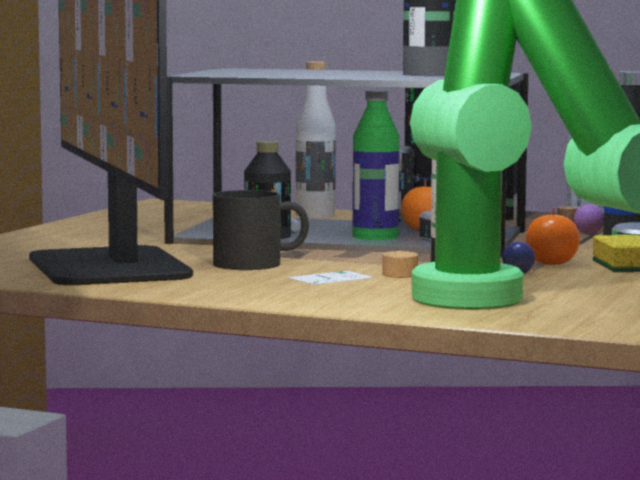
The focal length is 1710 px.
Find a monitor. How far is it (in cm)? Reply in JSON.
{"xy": [115, 132], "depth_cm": 201.6}
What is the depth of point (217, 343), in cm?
520.6
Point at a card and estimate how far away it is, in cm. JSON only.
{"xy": [330, 277], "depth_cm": 204.8}
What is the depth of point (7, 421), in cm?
358.6
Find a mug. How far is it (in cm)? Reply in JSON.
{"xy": [251, 229], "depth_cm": 209.4}
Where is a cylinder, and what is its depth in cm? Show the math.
Position in the image: (399, 264)
Opposite edges: (400, 251), (400, 277)
Span in pixels = 277 - 251 = 26 px
True span ≈ 3.2 cm
Distance = focal length · true span / span in pixels = 1710 · 3.2 / 26 = 210.5 cm
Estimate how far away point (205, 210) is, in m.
2.645
